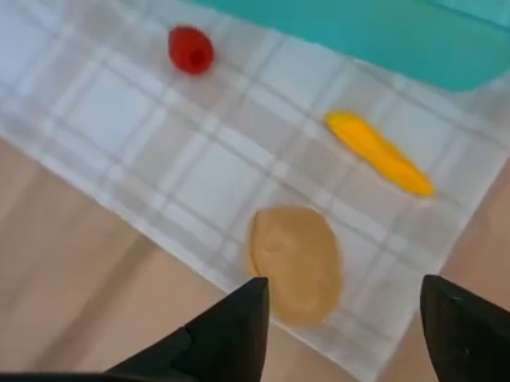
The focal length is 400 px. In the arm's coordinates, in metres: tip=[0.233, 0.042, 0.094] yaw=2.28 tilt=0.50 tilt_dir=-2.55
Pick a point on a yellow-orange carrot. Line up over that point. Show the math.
Yellow-orange carrot: pixel (377, 153)
Where the gripper would land: (313, 291)
Error right in the image ≈ 0.035 m
Error up in the image ≈ 0.069 m
Image right, in the arm's axes = (cos(yaw), sin(yaw)) = (cos(2.28), sin(2.28)) = (-0.651, 0.759)
Image up, in the arm's axes = (-sin(yaw), cos(yaw)) = (-0.759, -0.651)
Move = error right × image right + error up × image up = 0.035 × (-0.651, 0.759) + 0.069 × (-0.759, -0.651) = (-0.075, -0.018) m
Goal = tip + move = (0.233, 0.042) + (-0.075, -0.018) = (0.158, 0.024) m
Length of the move = √((-0.075)² + (-0.018)²) = 0.077 m
Lined up before moving (within 0.02 m)? 0.077 ≥ 0.02, so no
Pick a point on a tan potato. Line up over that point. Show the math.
Tan potato: pixel (295, 261)
Where the gripper would land: (313, 291)
Error right in the image ≈ -0.008 m
Error up in the image ≈ 0.014 m
Image right, in the arm's axes = (cos(yaw), sin(yaw)) = (cos(2.28), sin(2.28)) = (-0.651, 0.759)
Image up, in the arm's axes = (-sin(yaw), cos(yaw)) = (-0.759, -0.651)
Move = error right × image right + error up × image up = -0.008 × (-0.651, 0.759) + 0.014 × (-0.759, -0.651) = (-0.005, -0.015) m
Goal = tip + move = (0.233, 0.042) + (-0.005, -0.015) = (0.228, 0.027) m
Length of the move = √((-0.005)² + (-0.015)²) = 0.016 m
Lined up before moving (within 0.02 m)? 0.016 < 0.02, so yes
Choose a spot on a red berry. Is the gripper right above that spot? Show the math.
Red berry: pixel (189, 49)
Where the gripper would land: (313, 291)
Error right in the image ≈ -0.061 m
Error up in the image ≈ 0.122 m
Image right, in the arm's axes = (cos(yaw), sin(yaw)) = (cos(2.28), sin(2.28)) = (-0.651, 0.759)
Image up, in the arm's axes = (-sin(yaw), cos(yaw)) = (-0.759, -0.651)
Move = error right × image right + error up × image up = -0.061 × (-0.651, 0.759) + 0.122 × (-0.759, -0.651) = (-0.053, -0.126) m
Goal = tip + move = (0.233, 0.042) + (-0.053, -0.126) = (0.180, -0.084) m
Length of the move = √((-0.053)² + (-0.126)²) = 0.137 m
Lined up (within 0.02 m)? 0.137 ≥ 0.02, so no
